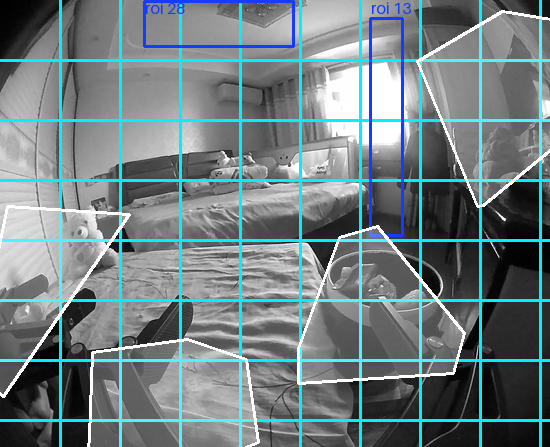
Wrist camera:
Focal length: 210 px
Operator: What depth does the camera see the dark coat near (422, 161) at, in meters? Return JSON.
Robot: {"estimate_m": 1.57}
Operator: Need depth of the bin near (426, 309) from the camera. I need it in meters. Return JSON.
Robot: {"estimate_m": 0.21}
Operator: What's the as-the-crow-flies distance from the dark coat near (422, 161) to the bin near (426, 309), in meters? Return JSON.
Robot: {"estimate_m": 1.96}
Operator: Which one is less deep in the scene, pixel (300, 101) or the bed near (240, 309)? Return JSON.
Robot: {"estimate": "bed near (240, 309)"}
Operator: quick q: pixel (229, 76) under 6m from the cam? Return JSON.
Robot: {"estimate": true}
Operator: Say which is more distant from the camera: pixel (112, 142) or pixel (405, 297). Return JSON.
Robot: {"estimate": "pixel (112, 142)"}
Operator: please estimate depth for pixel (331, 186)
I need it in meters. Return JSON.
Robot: {"estimate_m": 1.57}
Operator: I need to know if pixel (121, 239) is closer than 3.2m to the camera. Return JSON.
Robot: {"estimate": true}
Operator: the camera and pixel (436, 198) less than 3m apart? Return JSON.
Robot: {"estimate": true}
